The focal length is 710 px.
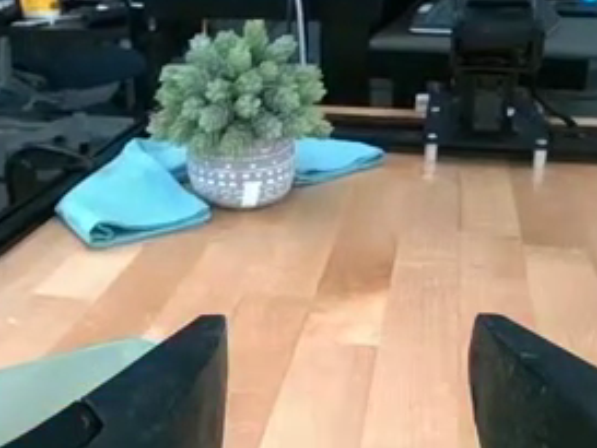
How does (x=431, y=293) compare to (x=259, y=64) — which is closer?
(x=431, y=293)

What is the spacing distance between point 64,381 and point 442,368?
20.3 cm

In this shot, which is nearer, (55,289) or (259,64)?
(55,289)

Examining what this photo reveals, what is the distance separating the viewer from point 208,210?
585 mm

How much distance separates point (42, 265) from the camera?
514mm

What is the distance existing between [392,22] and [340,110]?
29.2 centimetres

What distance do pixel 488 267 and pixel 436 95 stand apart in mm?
373

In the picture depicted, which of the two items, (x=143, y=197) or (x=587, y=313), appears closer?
(x=587, y=313)

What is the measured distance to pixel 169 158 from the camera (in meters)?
0.69

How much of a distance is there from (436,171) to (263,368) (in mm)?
362

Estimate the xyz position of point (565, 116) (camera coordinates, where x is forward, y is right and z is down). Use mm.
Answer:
(757, 284, -114)

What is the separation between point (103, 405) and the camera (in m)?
0.07

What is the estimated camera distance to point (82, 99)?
350.7cm

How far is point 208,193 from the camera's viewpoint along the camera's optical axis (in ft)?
1.96

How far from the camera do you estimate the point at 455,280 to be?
0.49 metres

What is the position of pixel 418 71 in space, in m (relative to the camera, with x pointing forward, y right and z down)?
(1.014, 0.171, -0.219)

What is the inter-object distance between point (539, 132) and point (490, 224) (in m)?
0.18

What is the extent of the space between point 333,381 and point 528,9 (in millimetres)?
452

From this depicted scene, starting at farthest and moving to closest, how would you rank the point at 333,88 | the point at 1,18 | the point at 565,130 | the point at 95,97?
the point at 95,97
the point at 1,18
the point at 333,88
the point at 565,130

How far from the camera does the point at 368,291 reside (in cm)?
48.0

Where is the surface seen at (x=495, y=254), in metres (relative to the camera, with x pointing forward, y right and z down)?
(0.528, 0.146, 0.023)

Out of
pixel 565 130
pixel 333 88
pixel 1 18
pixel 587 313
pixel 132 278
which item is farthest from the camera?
pixel 1 18

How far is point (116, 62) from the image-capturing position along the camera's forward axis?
3.15m
